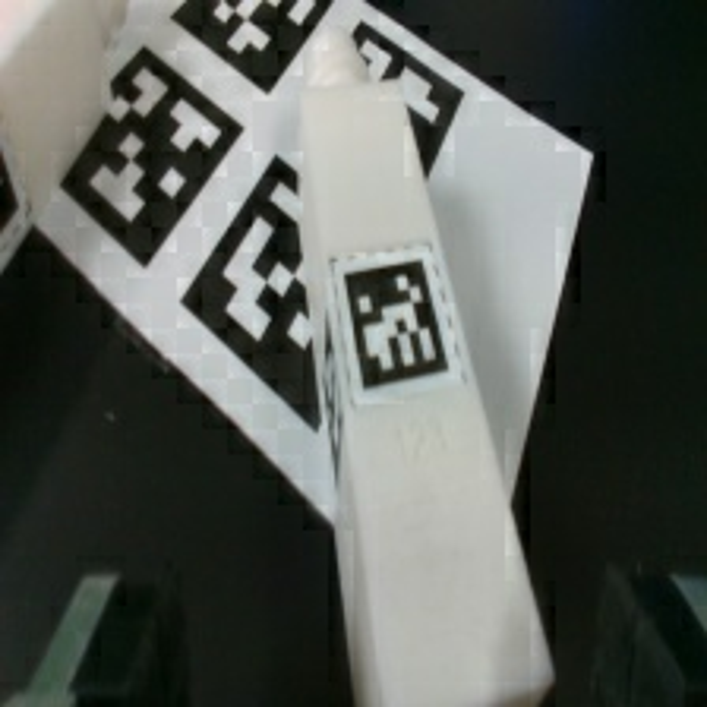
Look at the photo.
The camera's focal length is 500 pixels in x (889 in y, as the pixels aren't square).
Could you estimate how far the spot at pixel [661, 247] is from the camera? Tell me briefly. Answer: Approximately 18.1 centimetres.
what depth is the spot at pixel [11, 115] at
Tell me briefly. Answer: 14.0 centimetres from the camera.
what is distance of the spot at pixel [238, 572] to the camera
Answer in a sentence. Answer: The spot at pixel [238, 572] sits about 12.1 centimetres away.
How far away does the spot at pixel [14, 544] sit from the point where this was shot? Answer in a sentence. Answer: The depth is 11.8 centimetres.
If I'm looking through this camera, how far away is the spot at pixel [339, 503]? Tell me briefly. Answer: Approximately 11.8 centimetres.
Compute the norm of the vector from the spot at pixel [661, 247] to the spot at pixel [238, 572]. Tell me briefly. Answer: Close to 15.9 centimetres.
